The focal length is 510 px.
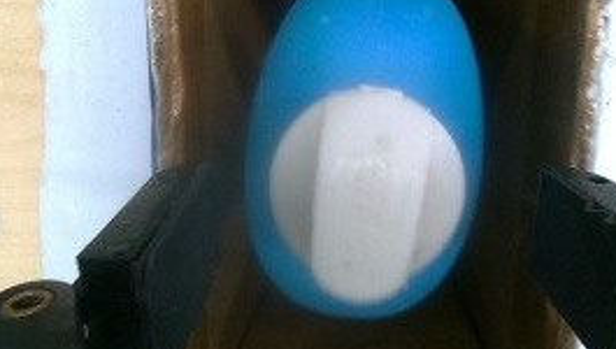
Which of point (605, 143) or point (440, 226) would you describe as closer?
point (440, 226)

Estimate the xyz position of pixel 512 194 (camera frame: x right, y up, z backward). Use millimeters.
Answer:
(60, -6, -146)

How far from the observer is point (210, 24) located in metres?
0.142

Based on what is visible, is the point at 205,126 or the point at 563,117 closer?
the point at 563,117

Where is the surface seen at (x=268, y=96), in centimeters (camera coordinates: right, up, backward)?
(-0.8, 1.5, -9.8)

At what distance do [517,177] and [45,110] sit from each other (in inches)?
10.55

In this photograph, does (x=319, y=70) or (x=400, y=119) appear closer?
(x=400, y=119)

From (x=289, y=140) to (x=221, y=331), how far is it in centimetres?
9.6

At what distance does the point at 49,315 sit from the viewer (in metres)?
0.063

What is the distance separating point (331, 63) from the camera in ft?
0.334

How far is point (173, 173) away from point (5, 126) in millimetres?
271

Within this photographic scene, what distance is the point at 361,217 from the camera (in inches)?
3.08

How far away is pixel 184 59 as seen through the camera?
4.84 inches

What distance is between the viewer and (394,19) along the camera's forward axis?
0.106m

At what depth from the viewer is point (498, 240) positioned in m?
0.155

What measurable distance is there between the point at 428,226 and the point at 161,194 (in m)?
0.045

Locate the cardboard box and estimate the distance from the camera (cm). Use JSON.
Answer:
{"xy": [191, 54], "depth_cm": 12.8}

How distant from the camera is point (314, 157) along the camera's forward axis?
0.262 ft
